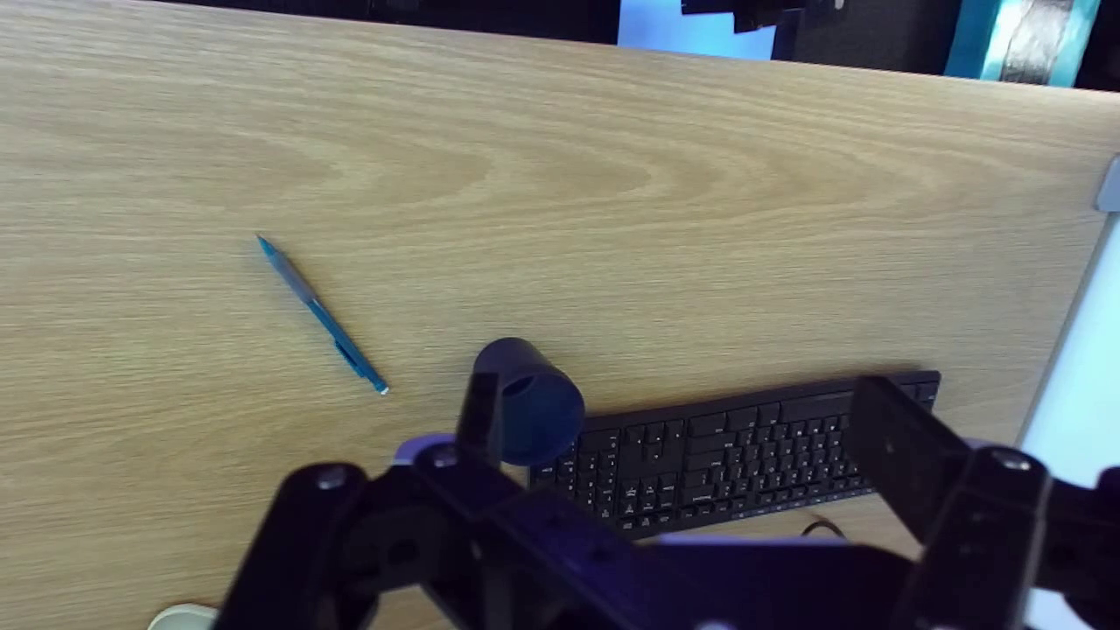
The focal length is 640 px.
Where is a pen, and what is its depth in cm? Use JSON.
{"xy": [277, 259], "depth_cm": 42.4}
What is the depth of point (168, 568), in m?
0.50
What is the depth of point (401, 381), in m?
0.49
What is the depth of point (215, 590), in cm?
52.1
